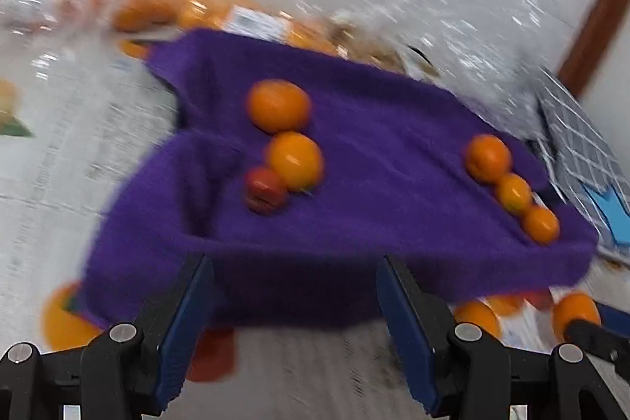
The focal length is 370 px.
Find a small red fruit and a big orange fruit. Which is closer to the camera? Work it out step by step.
Small red fruit: pixel (265, 193), depth ≈ 18.7 cm
Big orange fruit: pixel (279, 106), depth ≈ 23.6 cm
Comparison: 18.7 < 23.6
Closer: small red fruit
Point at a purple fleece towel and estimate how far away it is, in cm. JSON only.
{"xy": [395, 190], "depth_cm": 24.9}
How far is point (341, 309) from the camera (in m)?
0.157
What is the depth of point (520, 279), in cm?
20.6
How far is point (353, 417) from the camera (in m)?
0.129
